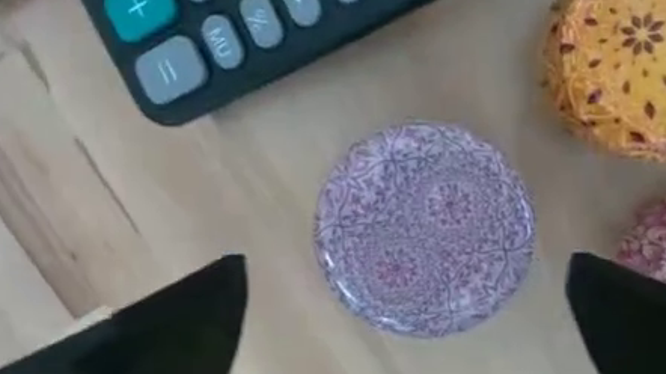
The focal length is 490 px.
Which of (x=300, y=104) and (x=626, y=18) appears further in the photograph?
(x=300, y=104)

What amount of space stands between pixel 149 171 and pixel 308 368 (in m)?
0.118

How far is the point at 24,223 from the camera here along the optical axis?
245 millimetres

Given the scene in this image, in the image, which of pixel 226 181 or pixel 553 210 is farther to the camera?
pixel 226 181

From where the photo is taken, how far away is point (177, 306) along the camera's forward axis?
79 millimetres

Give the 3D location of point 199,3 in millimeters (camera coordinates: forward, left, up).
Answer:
(150, 39, 55)

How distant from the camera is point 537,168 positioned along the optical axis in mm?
176

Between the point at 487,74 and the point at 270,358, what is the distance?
0.528 ft

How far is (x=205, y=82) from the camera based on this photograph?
154 mm

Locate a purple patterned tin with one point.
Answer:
(425, 231)

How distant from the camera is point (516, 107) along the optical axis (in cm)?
17.5

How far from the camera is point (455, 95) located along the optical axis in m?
0.175

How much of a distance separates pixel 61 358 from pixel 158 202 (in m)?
0.175

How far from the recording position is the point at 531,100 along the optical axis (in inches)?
6.86

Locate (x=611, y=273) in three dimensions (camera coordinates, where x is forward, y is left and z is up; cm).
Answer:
(9.0, -5.3, -1.7)

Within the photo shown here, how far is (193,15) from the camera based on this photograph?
0.151 metres

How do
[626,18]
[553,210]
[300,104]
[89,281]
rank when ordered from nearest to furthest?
[626,18], [553,210], [300,104], [89,281]

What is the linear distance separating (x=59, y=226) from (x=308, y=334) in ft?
0.425
